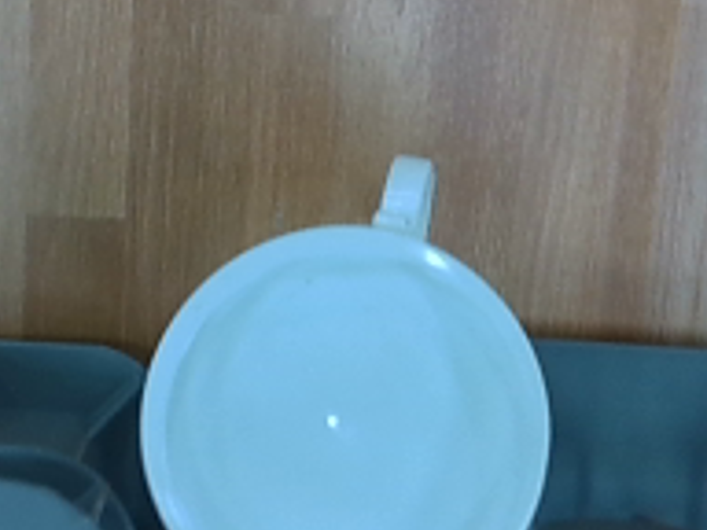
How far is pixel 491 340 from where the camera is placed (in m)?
0.187

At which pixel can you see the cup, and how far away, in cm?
(351, 428), 19.2 cm

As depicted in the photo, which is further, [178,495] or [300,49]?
[300,49]

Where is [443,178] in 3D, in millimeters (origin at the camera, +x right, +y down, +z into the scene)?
(25, -24, 314)

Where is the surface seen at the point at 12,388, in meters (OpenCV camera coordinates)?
(-0.092, 0.033, 0.301)

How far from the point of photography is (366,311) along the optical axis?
0.628 feet

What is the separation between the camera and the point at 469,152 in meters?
0.313

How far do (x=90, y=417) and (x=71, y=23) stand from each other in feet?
0.347

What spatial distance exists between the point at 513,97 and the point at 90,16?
4.60 inches

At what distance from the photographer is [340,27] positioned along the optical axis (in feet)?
0.999

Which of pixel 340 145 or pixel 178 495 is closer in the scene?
pixel 178 495

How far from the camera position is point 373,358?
0.631 ft

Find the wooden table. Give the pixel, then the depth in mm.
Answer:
(64, 42), 299 mm

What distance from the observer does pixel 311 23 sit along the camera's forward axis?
30.4 cm

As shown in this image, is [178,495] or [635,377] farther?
[635,377]

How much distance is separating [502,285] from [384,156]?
5.0 cm

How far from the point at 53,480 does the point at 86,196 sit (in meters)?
0.113

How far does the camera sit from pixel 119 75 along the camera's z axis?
302mm

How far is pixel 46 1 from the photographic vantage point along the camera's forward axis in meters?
0.297
